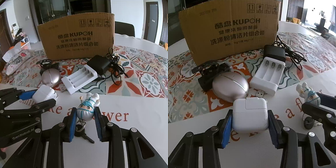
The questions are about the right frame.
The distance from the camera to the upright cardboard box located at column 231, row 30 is 0.15 m.
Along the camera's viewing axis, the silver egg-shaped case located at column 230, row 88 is 0.13 m out.
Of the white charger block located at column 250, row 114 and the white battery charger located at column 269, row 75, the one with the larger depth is the white battery charger.
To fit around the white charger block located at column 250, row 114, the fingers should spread 0.04 m.
